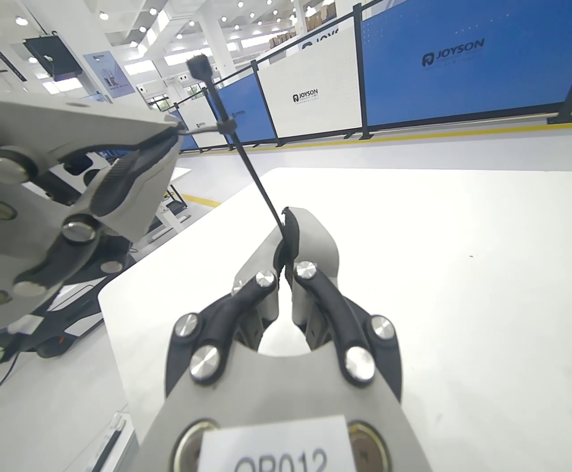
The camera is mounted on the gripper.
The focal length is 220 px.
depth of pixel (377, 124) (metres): 2.2
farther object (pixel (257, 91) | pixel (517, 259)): pixel (257, 91)
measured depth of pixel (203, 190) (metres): 2.6
